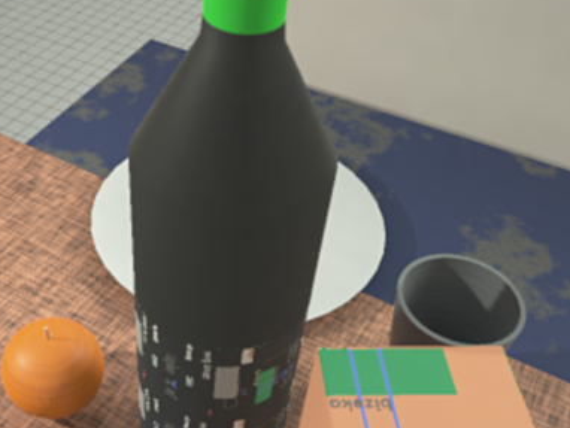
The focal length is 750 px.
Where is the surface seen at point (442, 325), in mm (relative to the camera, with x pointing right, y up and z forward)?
(105, -75, 512)

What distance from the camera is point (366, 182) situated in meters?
0.689

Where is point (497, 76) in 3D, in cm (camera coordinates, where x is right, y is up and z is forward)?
(23.4, 15.1, 87.0)

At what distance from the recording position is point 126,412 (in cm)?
48.0

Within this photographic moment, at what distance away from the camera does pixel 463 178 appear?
709 mm

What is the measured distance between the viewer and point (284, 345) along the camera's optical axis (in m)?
0.352

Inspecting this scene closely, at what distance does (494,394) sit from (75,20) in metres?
2.302

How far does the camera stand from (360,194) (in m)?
0.651

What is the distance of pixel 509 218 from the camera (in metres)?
0.672

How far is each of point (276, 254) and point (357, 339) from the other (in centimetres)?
26.5

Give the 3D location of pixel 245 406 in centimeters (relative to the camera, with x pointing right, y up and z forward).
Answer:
(-1.9, -9.6, 36.9)

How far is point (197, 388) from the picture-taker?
0.356m

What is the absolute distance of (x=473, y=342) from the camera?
0.501 meters

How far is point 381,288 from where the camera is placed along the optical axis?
59.2 centimetres
